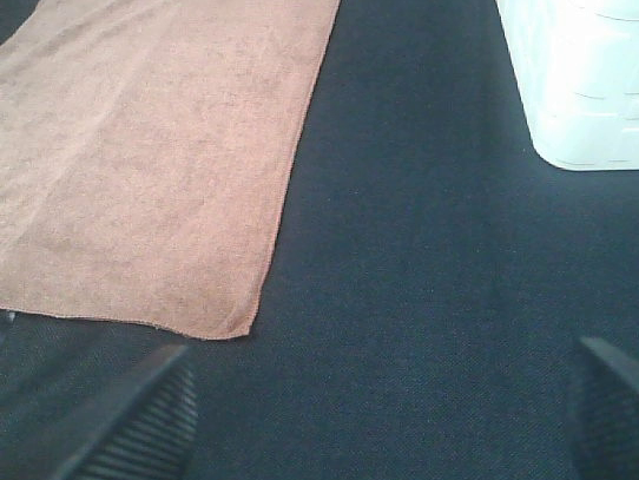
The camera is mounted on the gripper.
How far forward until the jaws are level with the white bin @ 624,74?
~30.6 centimetres.

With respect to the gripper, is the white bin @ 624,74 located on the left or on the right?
Right.

